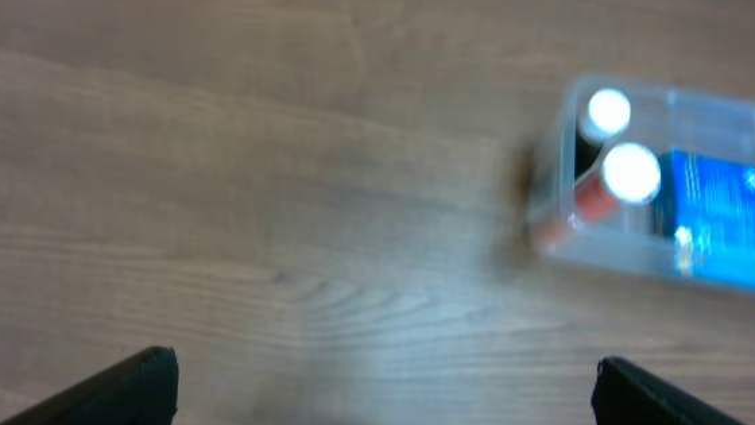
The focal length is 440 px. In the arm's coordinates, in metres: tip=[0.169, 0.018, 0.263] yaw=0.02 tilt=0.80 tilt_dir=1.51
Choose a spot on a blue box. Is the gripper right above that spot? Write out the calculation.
Blue box: at (708, 205)
Spot straight below the gripper: (354, 373)
Gap right in the image ≈ 0.308 m
Gap up in the image ≈ 0.141 m
Image right, in the arm's axes = (cos(yaw), sin(yaw)) = (cos(0.02), sin(0.02)) = (1.000, 0.020)
Image up, in the arm's axes = (-sin(yaw), cos(yaw)) = (-0.020, 1.000)
Move = gap right × image right + gap up × image up = 0.308 × (1.000, 0.020) + 0.141 × (-0.020, 1.000) = (0.305, 0.147) m
New position = tip + move = (0.169, 0.018) + (0.305, 0.147) = (0.474, 0.165) m
Length of the move = √(0.305² + 0.147²) = 0.339 m
Lined up (within 0.02 m)? 0.339 ≥ 0.02, so no
